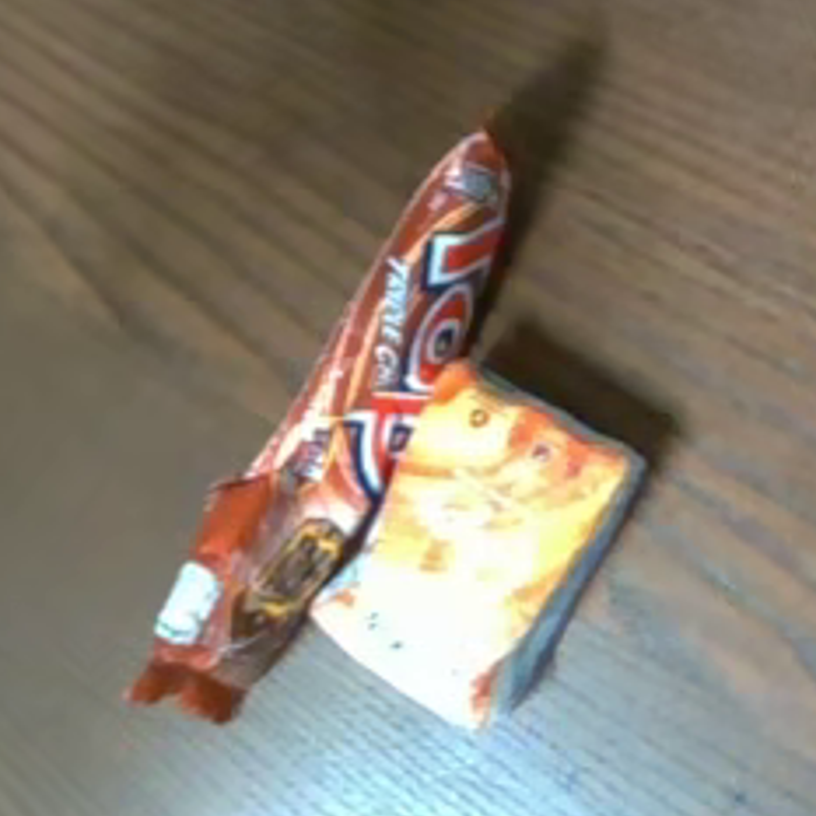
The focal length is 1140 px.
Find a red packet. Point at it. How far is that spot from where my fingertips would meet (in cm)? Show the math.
Where the fingertips would meet: pixel (329, 783), depth ≈ 9.5 cm
Red packet: pixel (285, 513), depth ≈ 28.9 cm
Ahead = object depth - fingertip depth = 28.9 - 9.5 = 19.4 cm
Right of the fingertips ≈ -1.2 cm
Down from the fingertips ≈ 0.2 cm
Total distance = sqrt(ahead^2 + right^2 + down^2) = sqrt(19.4^2 + (-1.2)^2 + 0.2^2) = 19.4 cm
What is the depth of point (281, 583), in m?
0.288
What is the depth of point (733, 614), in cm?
26.4
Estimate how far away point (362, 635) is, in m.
0.269
